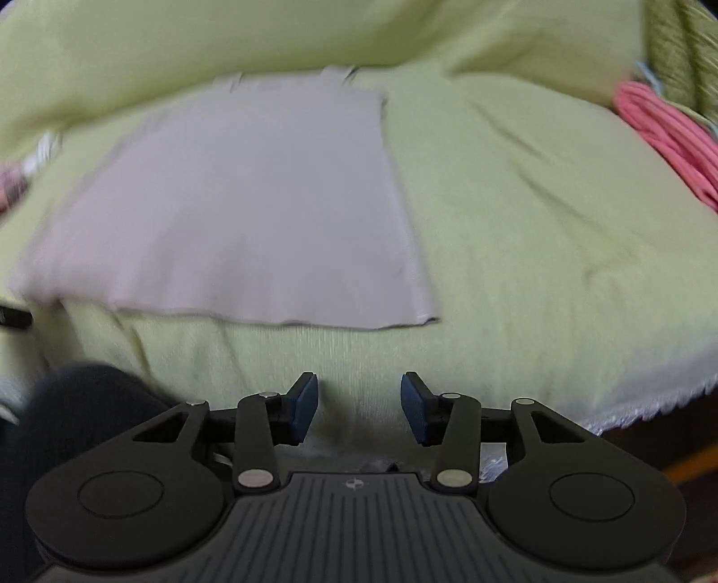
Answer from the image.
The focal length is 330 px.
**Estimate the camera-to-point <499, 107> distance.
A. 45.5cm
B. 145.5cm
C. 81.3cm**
A

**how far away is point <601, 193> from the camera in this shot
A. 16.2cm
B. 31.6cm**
B

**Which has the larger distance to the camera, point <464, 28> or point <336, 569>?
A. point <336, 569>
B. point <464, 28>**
B

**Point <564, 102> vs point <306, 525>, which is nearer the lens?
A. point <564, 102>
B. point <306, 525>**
B

